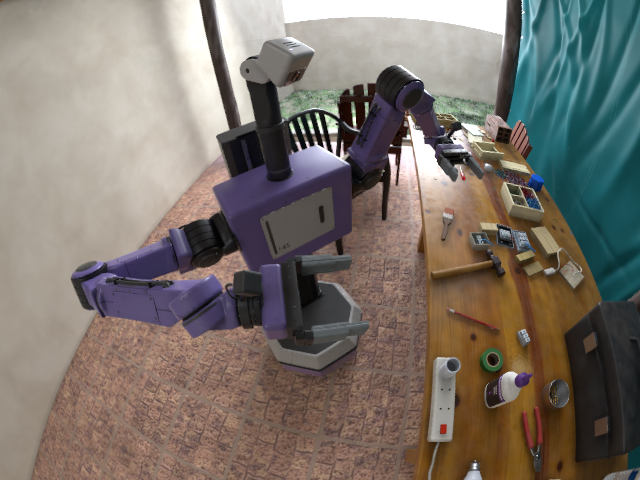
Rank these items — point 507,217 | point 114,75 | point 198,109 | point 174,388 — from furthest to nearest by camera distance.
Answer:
point 198,109 → point 114,75 → point 174,388 → point 507,217

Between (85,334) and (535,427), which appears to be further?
(85,334)

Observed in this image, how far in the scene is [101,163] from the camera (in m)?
1.537

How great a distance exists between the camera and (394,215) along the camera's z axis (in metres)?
2.055

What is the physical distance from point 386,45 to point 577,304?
570.6 cm

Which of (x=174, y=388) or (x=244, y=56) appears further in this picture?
(x=244, y=56)

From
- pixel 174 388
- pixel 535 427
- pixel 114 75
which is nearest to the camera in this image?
pixel 535 427

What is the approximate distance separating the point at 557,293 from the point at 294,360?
1.111m

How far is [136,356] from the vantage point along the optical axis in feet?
4.362

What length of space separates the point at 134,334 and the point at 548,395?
2192 mm

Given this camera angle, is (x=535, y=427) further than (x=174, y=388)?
No

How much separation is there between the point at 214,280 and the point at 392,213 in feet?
6.295

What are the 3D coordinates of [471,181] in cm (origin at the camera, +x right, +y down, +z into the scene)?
(69.4, -26.8, 103.1)

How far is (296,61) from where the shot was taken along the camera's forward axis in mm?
380

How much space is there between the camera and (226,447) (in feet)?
3.179

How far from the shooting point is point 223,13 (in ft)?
8.071

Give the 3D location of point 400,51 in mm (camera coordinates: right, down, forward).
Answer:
(1693, -3965, 4285)

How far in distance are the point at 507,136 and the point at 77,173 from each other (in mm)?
3089

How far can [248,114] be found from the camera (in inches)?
148.28

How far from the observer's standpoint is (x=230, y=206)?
1.835 ft

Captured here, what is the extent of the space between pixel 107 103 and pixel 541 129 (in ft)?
12.180

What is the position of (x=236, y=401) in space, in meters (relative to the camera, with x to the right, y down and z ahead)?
(-0.446, 0.863, 1.155)

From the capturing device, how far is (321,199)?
0.650 m
